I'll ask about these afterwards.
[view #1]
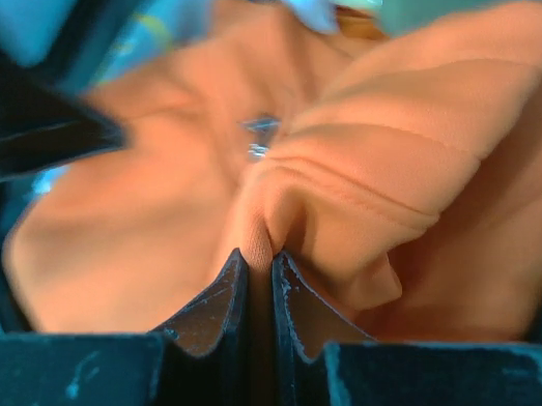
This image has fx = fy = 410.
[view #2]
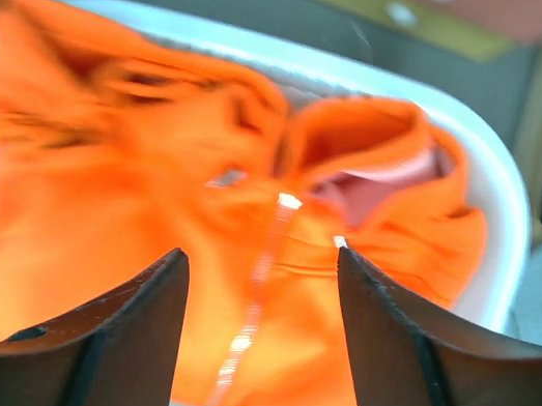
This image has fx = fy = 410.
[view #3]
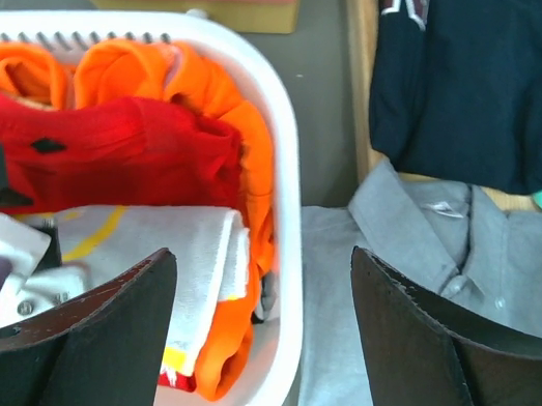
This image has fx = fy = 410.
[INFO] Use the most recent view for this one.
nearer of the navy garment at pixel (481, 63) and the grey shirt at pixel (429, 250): the grey shirt
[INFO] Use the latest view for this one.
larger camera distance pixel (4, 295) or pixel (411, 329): pixel (4, 295)
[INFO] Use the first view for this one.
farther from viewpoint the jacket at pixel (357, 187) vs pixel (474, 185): pixel (474, 185)
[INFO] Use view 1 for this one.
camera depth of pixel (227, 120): 264mm
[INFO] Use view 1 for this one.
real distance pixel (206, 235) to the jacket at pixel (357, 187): 135mm
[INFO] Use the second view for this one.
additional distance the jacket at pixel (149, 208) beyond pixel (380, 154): 58mm
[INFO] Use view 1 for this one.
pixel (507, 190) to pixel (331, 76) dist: 131mm
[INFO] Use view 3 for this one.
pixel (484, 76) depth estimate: 376mm
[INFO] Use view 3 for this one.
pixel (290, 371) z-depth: 246mm
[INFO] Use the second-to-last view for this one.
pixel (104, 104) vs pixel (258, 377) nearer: pixel (104, 104)
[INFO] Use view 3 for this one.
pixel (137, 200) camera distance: 296mm
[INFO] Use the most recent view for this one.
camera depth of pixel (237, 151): 275mm
